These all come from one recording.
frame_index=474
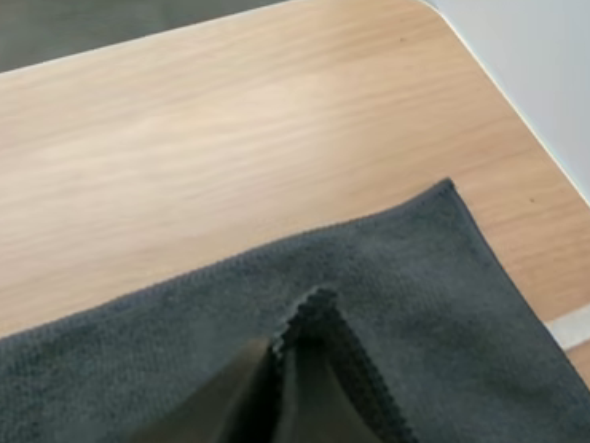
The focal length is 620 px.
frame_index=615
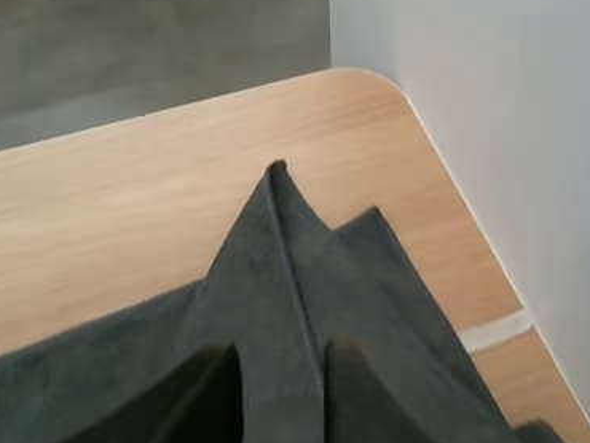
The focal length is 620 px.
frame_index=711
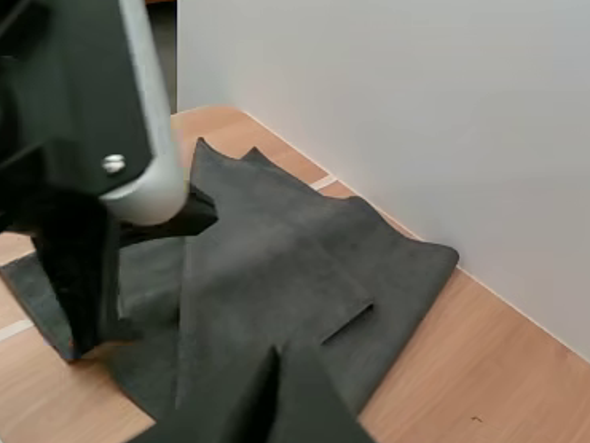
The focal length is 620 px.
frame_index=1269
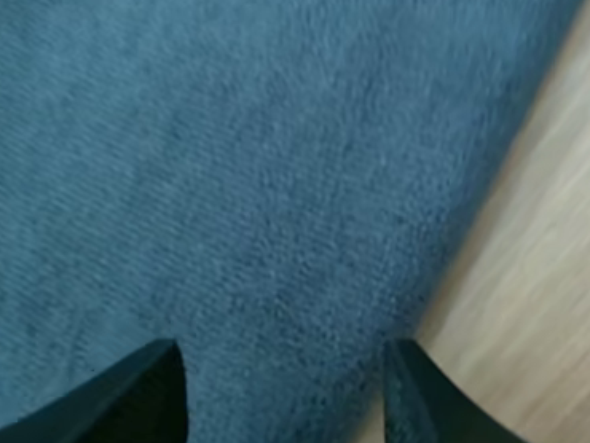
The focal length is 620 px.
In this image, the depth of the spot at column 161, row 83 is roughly 17 cm.
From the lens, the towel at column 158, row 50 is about 17 cm away.
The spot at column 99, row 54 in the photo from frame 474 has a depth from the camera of 31 cm.
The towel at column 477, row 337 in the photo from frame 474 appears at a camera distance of 21 cm.
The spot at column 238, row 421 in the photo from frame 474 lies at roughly 8 cm from the camera.
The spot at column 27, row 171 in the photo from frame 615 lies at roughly 42 cm from the camera.
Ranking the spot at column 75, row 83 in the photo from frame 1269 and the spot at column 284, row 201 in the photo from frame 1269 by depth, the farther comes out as the spot at column 75, row 83 in the photo from frame 1269.
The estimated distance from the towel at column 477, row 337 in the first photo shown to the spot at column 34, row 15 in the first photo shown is 149 cm.
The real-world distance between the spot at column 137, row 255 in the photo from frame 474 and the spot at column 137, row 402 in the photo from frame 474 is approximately 6 cm.
